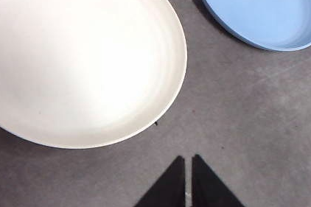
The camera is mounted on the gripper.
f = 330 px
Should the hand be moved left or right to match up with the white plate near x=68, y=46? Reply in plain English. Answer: To bring the tool in line with the white plate near x=68, y=46, nudge it left.
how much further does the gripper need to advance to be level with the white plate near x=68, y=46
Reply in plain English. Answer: Only counting the approach direction, the white plate near x=68, y=46 is forward of the fingertip plane by 0.206 m.
